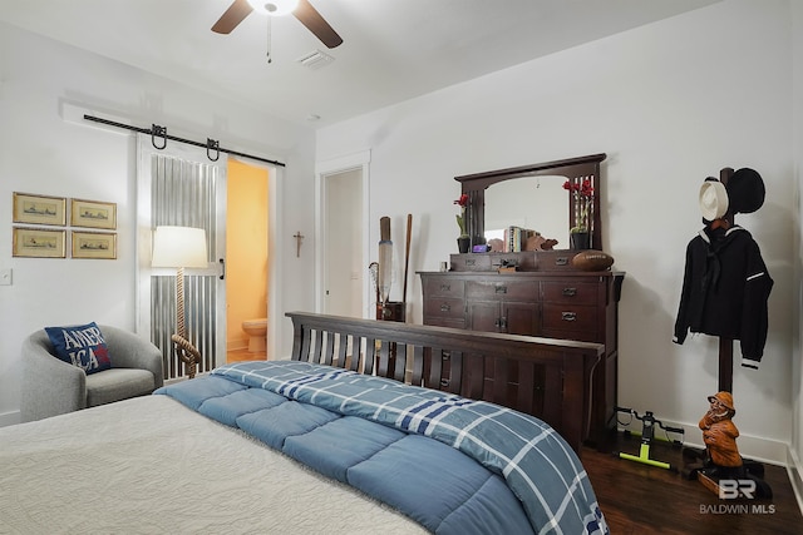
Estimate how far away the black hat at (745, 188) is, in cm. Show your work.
Opposite edges: (745, 167), (745, 214)
Actual size ~ 26.7 cm
Size in the image = 214 - 167 = 47 px
Focal length ~ 400 px
Distance = focal length * actual size / size in the image = 400 * 26.7 / 47 = 227.2 cm
